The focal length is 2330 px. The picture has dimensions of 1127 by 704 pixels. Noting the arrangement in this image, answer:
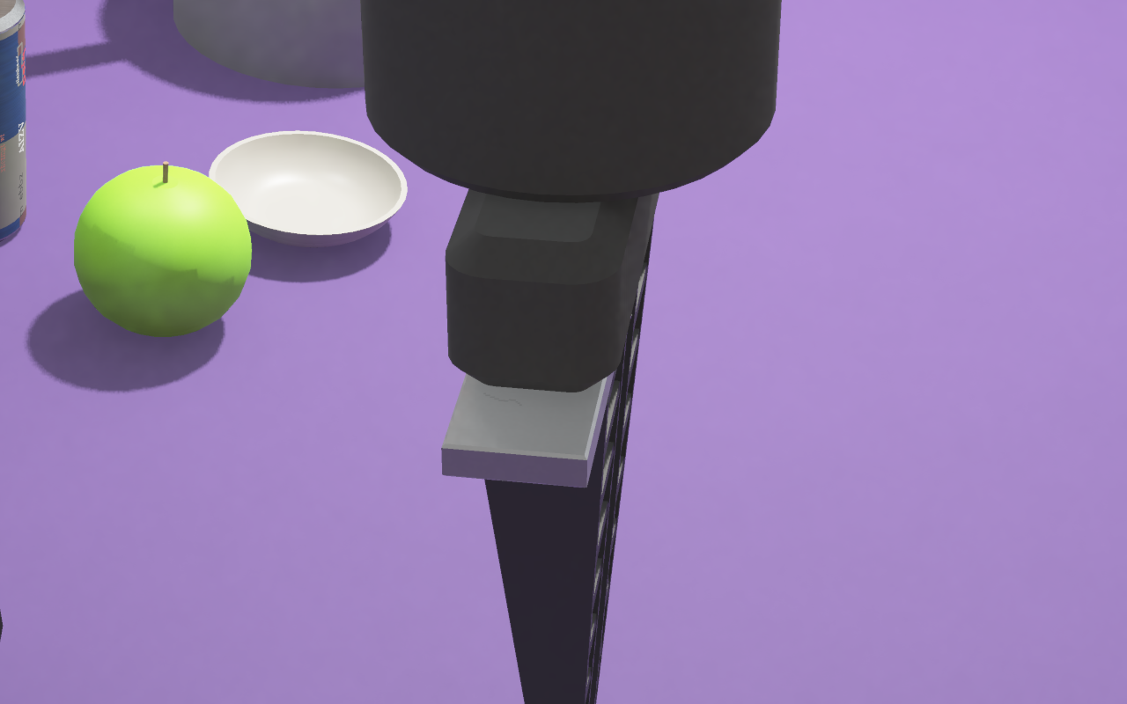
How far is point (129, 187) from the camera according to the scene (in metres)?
1.06

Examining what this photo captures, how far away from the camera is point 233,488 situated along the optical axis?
1011 mm

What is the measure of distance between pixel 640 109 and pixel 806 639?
0.65 meters

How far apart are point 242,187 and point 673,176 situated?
0.86m

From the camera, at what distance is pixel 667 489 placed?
1049 mm

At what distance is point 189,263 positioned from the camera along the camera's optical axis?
3.447 ft

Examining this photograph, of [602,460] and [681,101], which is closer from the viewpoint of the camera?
[681,101]

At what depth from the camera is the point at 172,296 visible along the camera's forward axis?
105.3cm

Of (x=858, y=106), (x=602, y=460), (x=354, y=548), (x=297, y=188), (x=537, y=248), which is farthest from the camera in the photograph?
(x=858, y=106)

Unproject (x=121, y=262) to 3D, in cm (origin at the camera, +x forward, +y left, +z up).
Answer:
(104.8, 19.9, 4.0)

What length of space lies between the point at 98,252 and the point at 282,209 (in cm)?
15.7

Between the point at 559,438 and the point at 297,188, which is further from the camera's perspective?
the point at 297,188

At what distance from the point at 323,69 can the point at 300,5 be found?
4.2cm

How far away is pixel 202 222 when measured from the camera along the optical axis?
41.55 inches

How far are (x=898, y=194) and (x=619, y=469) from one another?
2.886 ft

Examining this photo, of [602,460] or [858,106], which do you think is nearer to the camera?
[602,460]

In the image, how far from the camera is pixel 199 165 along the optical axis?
4.018 feet

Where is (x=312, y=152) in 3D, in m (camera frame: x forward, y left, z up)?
(1.220, 0.132, 0.104)

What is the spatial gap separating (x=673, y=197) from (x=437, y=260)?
0.15m

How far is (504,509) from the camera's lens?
39.4 centimetres

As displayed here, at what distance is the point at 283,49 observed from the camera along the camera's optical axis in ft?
4.24

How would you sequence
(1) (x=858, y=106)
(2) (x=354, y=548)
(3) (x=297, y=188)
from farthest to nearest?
(1) (x=858, y=106), (3) (x=297, y=188), (2) (x=354, y=548)

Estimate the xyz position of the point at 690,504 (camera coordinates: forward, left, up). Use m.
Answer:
(1.042, -0.057, -0.068)
